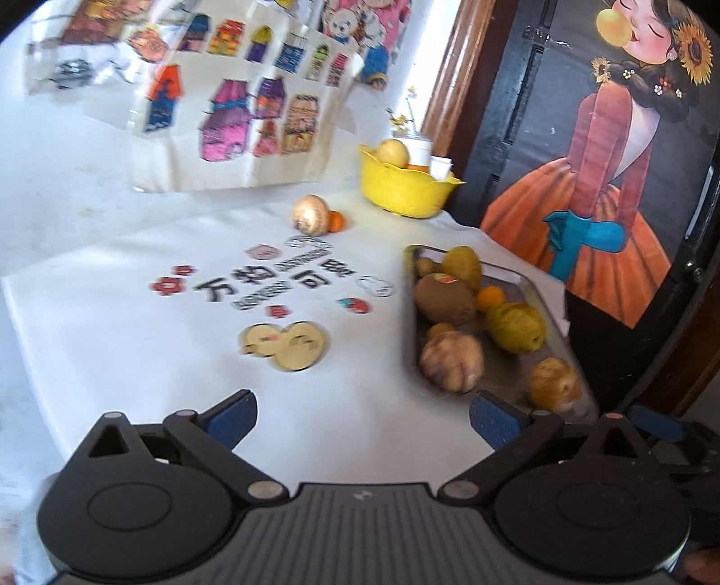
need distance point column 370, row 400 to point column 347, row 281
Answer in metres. 0.164 m
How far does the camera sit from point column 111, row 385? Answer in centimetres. 16.7 cm
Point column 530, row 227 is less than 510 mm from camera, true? nope
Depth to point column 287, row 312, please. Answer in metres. 0.285 m
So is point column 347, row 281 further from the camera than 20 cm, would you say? yep
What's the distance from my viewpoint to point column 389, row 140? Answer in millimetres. 517 mm
